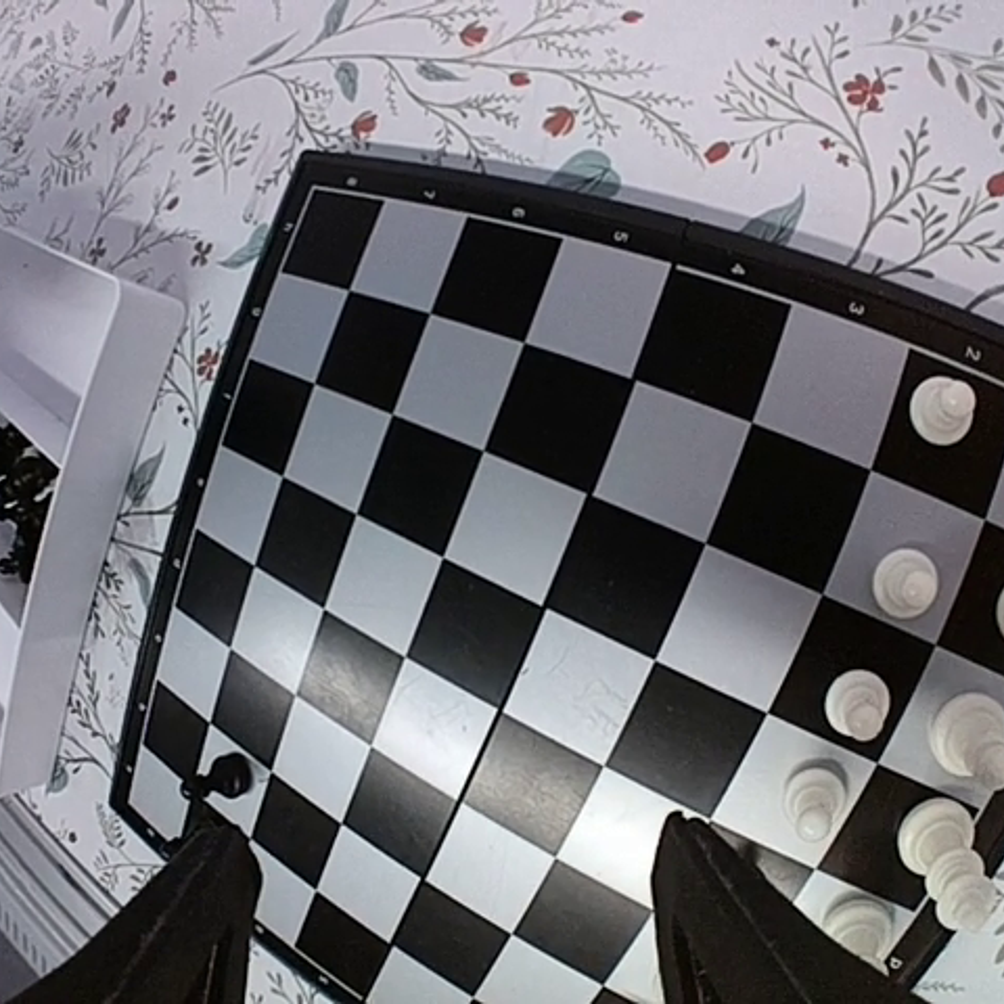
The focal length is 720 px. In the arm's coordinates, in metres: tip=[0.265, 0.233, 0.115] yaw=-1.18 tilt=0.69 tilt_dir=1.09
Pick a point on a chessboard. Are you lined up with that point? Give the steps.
Chessboard: pixel (559, 469)
Going straight down, the gripper lands at: (614, 721)
Error right in the image ≈ -0.013 m
Error up in the image ≈ 0.065 m
Image right, in the arm's axes = (cos(yaw), sin(yaw)) = (cos(-1.18), sin(-1.18)) = (0.381, -0.925)
Image up, in the arm's axes = (-sin(yaw), cos(yaw)) = (0.925, 0.381)
Move = error right * image right + error up * image up = -0.013 * (0.381, -0.925) + 0.065 * (0.925, 0.381) = (0.055, 0.037) m
Target = tip + move = (0.265, 0.233) + (0.055, 0.037) = (0.320, 0.270) m
Length of the move = sqrt(0.055^2 + 0.037^2) = 0.066 m
Lined up (within 0.02 m)? 0.066 >= 0.02, so no
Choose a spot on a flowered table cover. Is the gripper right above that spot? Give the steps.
Flowered table cover: pixel (913, 141)
Going straight down, the gripper lands at: (614, 721)
Error right in the image ≈ 0.096 m
Error up in the image ≈ 0.154 m
Image right, in the arm's axes = (cos(yaw), sin(yaw)) = (cos(-1.18), sin(-1.18)) = (0.381, -0.925)
Image up, in the arm's axes = (-sin(yaw), cos(yaw)) = (0.925, 0.381)
Move = error right * image right + error up * image up = 0.096 * (0.381, -0.925) + 0.154 * (0.925, 0.381) = (0.179, -0.030) m
Target = tip + move = (0.265, 0.233) + (0.179, -0.030) = (0.444, 0.203) m
Length of the move = sqrt(0.179^2 + (-0.030)^2) = 0.181 m
Lined up (within 0.02 m)? 0.181 >= 0.02, so no
